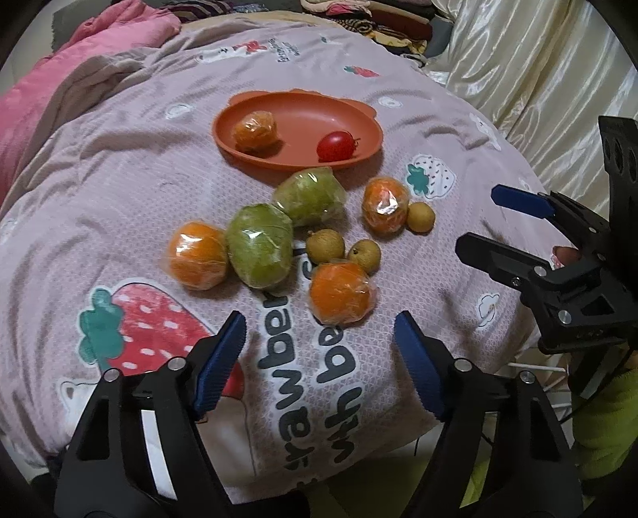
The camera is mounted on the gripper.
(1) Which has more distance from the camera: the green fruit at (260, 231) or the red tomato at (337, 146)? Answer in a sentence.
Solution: Of the red tomato at (337, 146) and the green fruit at (260, 231), the one with the larger depth is the red tomato.
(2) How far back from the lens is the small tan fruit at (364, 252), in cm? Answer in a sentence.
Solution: The range from the camera to the small tan fruit at (364, 252) is 16.1 cm.
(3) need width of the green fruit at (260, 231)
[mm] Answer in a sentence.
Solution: Width-wise, the green fruit at (260, 231) comes in at 36 mm.
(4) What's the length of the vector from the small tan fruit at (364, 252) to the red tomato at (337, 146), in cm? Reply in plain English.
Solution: Straight-line distance, the small tan fruit at (364, 252) to the red tomato at (337, 146): 9.5 cm.
